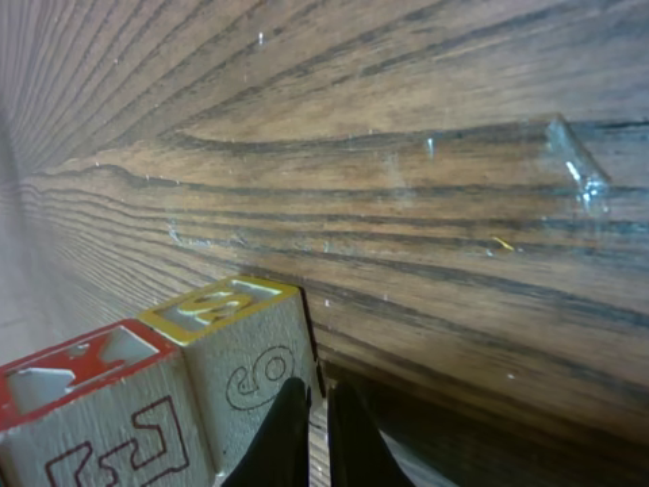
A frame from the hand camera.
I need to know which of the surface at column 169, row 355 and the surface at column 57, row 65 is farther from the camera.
surface at column 57, row 65
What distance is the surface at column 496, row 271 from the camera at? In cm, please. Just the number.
6.3
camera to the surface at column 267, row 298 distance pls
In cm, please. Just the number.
10.0
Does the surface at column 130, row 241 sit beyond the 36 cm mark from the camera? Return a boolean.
False
